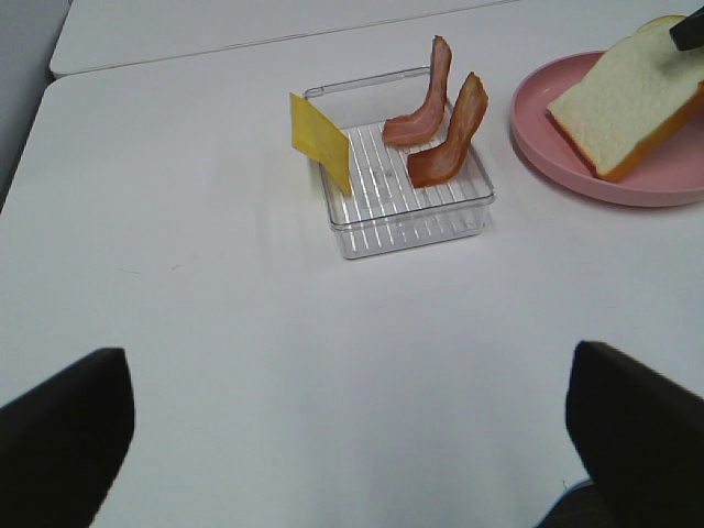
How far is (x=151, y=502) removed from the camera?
34.5cm

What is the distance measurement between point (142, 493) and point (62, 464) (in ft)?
0.971

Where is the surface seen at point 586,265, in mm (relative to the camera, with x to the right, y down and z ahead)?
(188, 21, 432)

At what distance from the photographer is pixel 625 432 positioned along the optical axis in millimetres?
100

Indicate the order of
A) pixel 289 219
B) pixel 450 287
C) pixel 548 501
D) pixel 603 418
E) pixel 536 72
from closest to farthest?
1. pixel 603 418
2. pixel 548 501
3. pixel 450 287
4. pixel 289 219
5. pixel 536 72

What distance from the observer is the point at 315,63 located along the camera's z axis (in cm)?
65.5

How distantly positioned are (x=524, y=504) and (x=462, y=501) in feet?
0.118

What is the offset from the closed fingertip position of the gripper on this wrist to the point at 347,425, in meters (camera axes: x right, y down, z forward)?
(-0.002, 0.093, 0.245)

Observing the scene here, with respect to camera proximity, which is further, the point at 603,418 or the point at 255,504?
the point at 255,504

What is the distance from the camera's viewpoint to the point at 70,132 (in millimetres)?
606

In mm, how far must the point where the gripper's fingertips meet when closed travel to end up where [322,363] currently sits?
283

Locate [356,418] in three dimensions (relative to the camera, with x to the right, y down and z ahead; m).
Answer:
(0.005, 0.121, 0.368)

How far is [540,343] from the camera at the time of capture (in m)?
0.392

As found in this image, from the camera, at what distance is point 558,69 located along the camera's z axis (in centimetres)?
56.5

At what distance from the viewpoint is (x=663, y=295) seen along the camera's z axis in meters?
0.408

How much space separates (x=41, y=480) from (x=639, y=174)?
50.8 cm

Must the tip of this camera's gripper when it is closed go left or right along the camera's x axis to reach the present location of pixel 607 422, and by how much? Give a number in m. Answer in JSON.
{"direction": "right", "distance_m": 0.050}

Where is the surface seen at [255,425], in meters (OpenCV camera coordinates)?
(-0.064, 0.127, 0.372)

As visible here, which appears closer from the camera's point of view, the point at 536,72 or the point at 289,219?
the point at 289,219

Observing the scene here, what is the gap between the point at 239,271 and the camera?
18.08 inches

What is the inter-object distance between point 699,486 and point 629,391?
0.020m

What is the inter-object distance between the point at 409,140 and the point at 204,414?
313mm

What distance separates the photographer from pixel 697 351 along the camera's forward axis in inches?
14.87

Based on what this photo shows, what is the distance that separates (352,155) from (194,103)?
0.690 ft

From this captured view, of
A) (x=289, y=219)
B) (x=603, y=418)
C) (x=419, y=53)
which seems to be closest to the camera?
(x=603, y=418)

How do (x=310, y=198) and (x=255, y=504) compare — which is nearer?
(x=255, y=504)

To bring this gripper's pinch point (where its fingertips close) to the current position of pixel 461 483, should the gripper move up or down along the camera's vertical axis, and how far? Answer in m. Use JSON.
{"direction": "down", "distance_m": 0.118}
